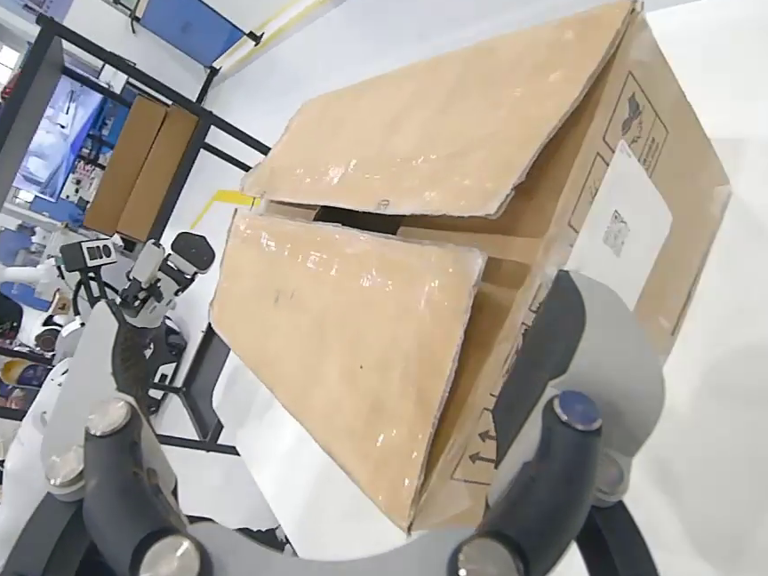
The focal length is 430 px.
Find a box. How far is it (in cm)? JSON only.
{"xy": [428, 197], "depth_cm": 19.8}
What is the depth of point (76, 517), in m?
0.075
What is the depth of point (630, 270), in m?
0.209
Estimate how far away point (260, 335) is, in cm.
31.3
